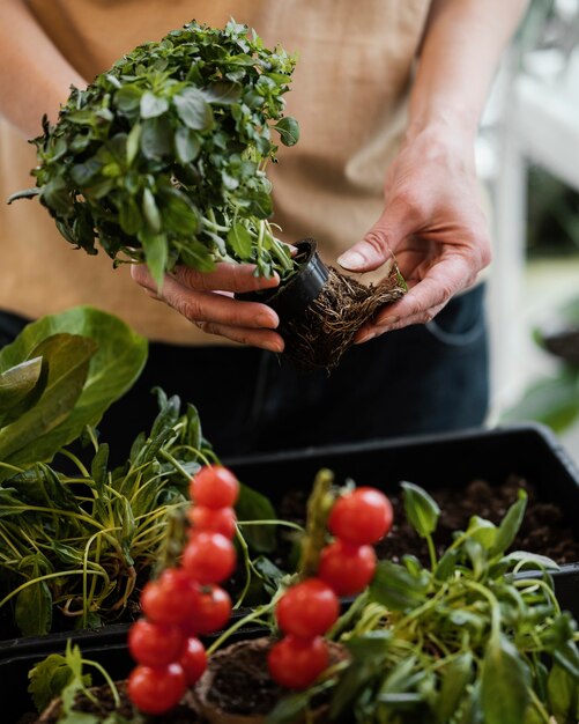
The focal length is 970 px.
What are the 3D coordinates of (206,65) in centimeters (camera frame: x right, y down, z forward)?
(-6, -22, 73)

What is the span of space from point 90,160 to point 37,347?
224 mm

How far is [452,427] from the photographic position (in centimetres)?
133

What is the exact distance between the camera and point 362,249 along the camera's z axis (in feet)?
2.83

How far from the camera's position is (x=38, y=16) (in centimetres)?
106

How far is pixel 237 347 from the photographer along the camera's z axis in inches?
46.7

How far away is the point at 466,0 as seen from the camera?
3.71 feet

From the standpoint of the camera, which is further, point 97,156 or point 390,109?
point 390,109

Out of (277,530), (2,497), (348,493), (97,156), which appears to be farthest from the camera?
(277,530)

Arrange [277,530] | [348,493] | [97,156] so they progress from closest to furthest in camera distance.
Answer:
[348,493] < [97,156] < [277,530]

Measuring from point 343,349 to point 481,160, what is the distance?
4.46ft

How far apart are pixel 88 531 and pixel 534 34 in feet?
5.61

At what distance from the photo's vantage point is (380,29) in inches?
43.4

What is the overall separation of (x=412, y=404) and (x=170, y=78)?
2.16 feet

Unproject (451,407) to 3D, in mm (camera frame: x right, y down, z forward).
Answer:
(216, 61, 1302)

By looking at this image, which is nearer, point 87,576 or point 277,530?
point 87,576

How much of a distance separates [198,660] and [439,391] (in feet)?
2.48

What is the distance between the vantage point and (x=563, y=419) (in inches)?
79.9

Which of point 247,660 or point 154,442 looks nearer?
point 247,660

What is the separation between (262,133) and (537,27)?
1603mm

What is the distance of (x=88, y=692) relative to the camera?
63 centimetres

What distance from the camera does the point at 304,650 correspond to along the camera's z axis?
1.82 ft

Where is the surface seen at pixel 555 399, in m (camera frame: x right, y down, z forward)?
(0.56, 0.08, 2.05)
